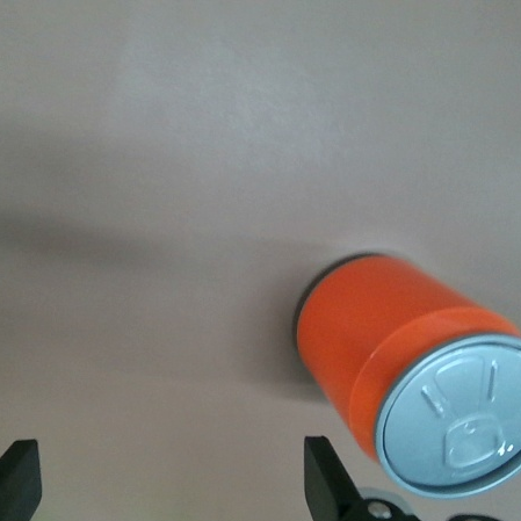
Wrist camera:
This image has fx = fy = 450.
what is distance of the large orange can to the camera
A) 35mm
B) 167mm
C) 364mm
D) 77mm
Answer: C
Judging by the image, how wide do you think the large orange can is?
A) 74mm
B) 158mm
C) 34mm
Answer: B
